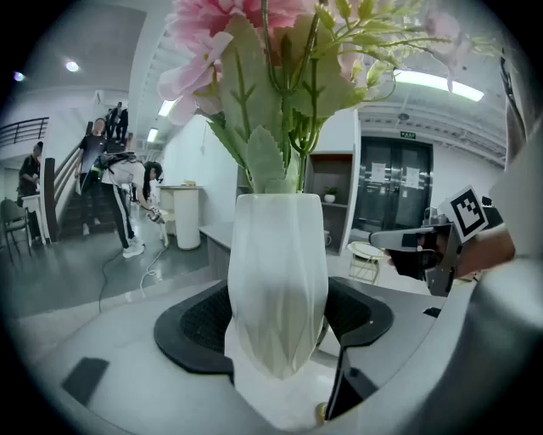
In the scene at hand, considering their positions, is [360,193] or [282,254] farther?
[360,193]

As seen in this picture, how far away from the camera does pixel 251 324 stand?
0.202 ft

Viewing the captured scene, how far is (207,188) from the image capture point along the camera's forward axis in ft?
5.278

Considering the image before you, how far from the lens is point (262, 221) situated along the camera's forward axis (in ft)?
0.207

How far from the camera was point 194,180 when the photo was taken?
1818 mm

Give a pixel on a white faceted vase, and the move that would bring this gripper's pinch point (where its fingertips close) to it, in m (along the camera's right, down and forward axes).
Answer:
(277, 281), offset (-0.006, -0.021, -0.050)

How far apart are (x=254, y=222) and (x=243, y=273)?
28 millimetres

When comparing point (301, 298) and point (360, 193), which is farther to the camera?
point (360, 193)

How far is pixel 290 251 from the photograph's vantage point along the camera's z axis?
61 millimetres

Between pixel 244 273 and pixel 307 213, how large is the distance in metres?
0.046

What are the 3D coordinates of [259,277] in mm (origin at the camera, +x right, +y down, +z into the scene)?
(-7, 31, 61)

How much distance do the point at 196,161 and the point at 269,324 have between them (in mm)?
2284

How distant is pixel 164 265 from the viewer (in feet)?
3.184

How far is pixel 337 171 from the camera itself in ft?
2.377

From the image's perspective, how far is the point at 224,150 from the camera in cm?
135.3

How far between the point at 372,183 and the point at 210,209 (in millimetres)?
1990

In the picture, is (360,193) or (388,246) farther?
(360,193)

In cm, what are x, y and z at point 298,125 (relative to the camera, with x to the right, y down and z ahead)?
(1.3, -5.1, 6.1)
